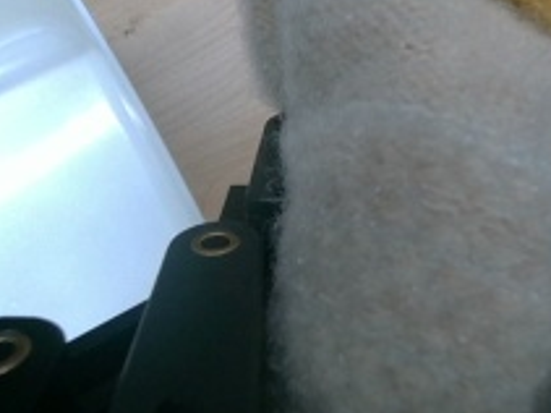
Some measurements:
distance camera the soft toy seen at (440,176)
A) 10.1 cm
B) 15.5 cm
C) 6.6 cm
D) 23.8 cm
C)

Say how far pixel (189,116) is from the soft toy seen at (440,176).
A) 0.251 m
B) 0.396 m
A)

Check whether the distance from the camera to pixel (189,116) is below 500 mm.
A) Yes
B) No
A)

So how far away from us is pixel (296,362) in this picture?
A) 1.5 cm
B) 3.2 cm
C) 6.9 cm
C)

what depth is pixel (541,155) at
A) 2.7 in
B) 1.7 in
A)

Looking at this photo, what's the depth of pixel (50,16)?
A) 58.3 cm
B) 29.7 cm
B)

